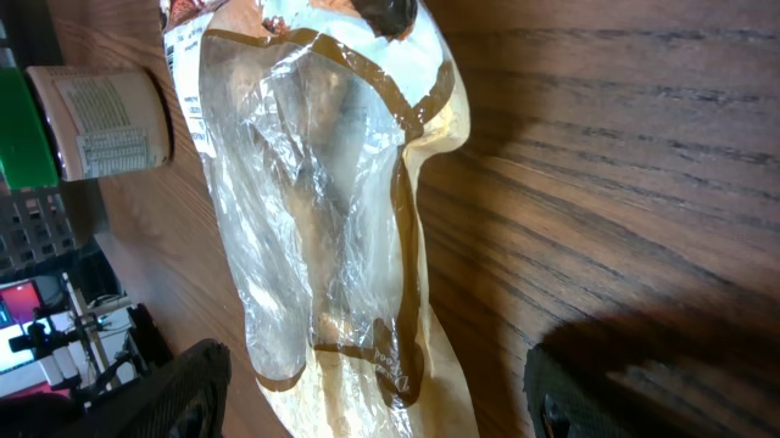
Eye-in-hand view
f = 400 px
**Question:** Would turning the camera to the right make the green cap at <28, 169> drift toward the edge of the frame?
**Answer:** yes

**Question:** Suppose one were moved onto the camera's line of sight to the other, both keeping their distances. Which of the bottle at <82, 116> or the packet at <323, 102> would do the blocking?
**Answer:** the packet

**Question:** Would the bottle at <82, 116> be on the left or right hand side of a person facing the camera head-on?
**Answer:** right

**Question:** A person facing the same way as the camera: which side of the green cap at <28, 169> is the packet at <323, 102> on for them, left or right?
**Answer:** right

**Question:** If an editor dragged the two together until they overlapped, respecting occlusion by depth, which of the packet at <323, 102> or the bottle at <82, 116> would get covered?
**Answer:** the bottle

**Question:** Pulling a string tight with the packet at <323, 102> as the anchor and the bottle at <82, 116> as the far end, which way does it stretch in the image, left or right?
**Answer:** left

